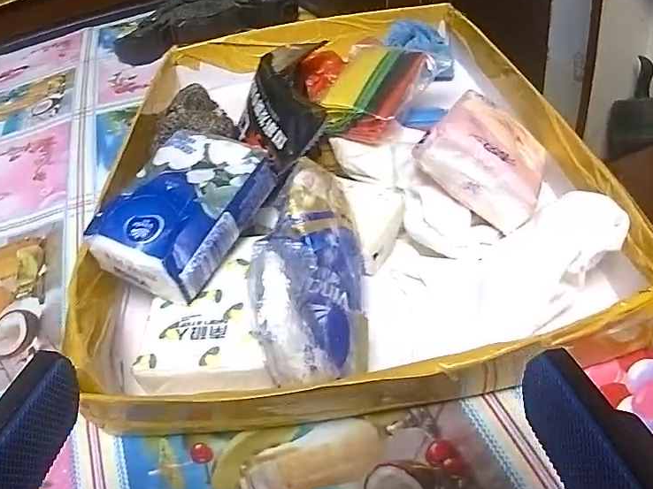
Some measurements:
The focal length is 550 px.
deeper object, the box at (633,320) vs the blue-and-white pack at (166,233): The blue-and-white pack.
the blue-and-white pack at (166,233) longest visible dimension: 7.8 centimeters.
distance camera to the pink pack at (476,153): 21.7 centimeters.
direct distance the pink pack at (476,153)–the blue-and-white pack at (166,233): 13.0 centimeters.
